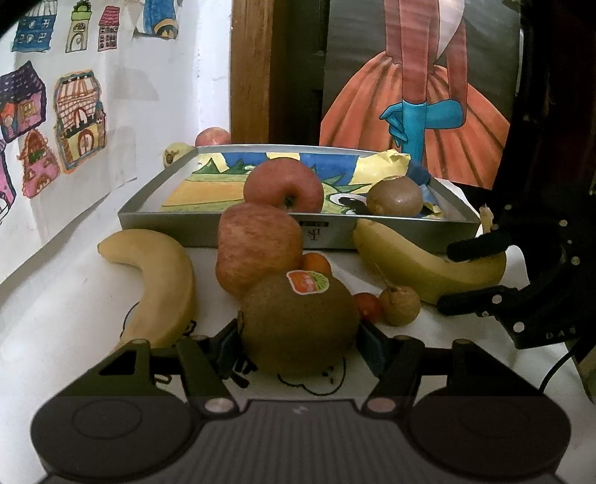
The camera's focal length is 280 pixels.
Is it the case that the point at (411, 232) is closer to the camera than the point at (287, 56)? Yep
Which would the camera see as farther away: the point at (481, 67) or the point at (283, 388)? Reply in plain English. The point at (481, 67) is farther.
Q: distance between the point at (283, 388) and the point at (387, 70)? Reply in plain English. My estimate is 75.0 cm.
